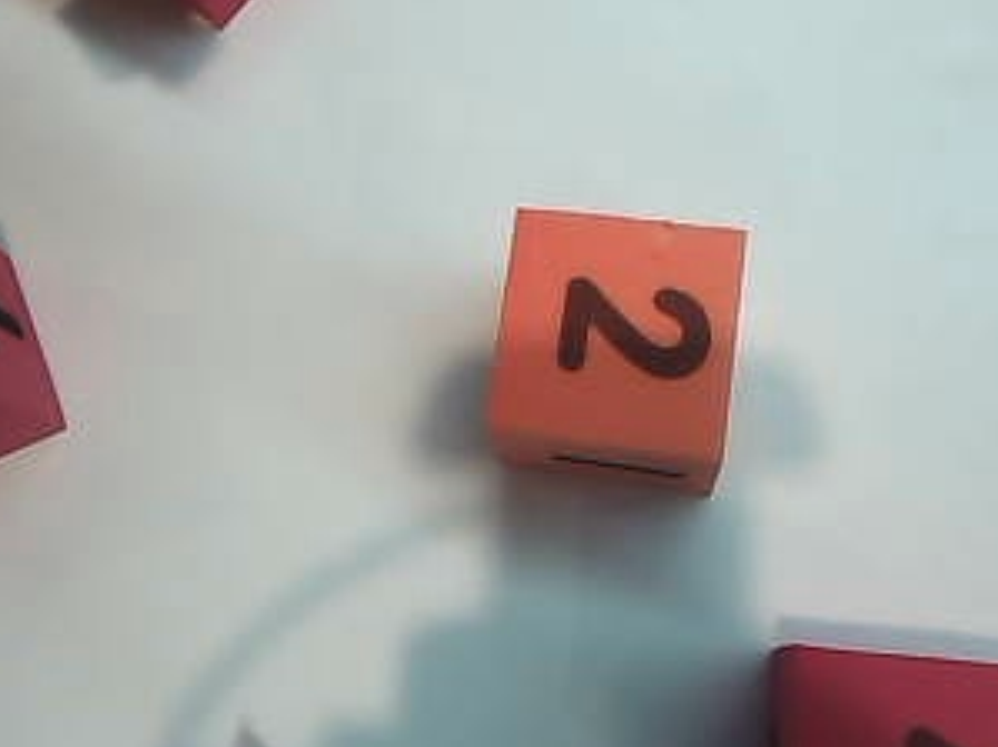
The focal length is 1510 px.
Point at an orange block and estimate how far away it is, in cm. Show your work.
Location: (615, 361)
Opposite edges: (602, 471), (631, 219)
Span in pixels = sqrt((631 - 602)**2 + (471 - 219)**2) = 254 px
True span ~ 5.5 cm
Depth = focal length * true span / span in pixels = 1510 * 5.5 / 254 = 32.7 cm
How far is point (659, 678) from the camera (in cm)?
34.8
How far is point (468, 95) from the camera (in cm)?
39.5
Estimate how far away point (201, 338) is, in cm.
38.5
